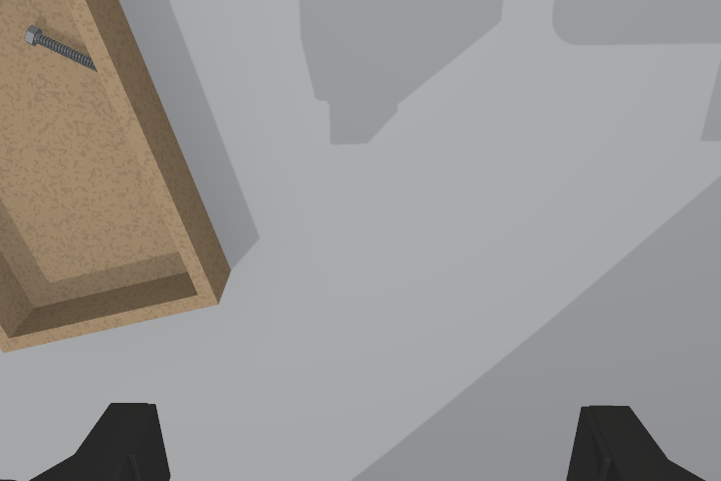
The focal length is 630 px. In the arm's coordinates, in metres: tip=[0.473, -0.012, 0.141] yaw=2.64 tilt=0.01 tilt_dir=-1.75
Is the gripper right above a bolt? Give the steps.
Bolt: pixel (57, 47)
Where the gripper would land: (365, 260)
Offset right in the image ≈ -0.082 m
Offset up in the image ≈ 0.069 m
Image right, in the arm's axes = (cos(yaw), sin(yaw)) = (cos(2.64), sin(2.64)) = (-0.877, 0.481)
Image up, in the arm's axes = (-sin(yaw), cos(yaw)) = (-0.481, -0.877)
Move = offset right × image right + offset up × image up = -0.082 × (-0.877, 0.481) + 0.069 × (-0.481, -0.877) = (0.039, -0.100) m
Target = tip + move = (0.473, -0.012) + (0.039, -0.100) = (0.512, -0.112) m
Distance to move = √(0.039² + (-0.100)²) = 0.107 m
Lined up (within 0.02 m)? 0.107 ≥ 0.02, so no
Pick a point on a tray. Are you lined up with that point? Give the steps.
Tray: pixel (54, 172)
Where the gripper would land: (365, 260)
Offset right in the image ≈ -0.093 m
Offset up in the image ≈ 0.031 m
Image right, in the arm's axes = (cos(yaw), sin(yaw)) = (cos(2.64), sin(2.64)) = (-0.877, 0.481)
Image up, in the arm's axes = (-sin(yaw), cos(yaw)) = (-0.481, -0.877)
Move = offset right × image right + offset up × image up = -0.093 × (-0.877, 0.481) + 0.031 × (-0.481, -0.877) = (0.067, -0.072) m
Target = tip + move = (0.473, -0.012) + (0.067, -0.072) = (0.540, -0.084) m
Distance to move = √(0.067² + (-0.072)²) = 0.098 m
Lined up (within 0.02 m)? 0.098 ≥ 0.02, so no
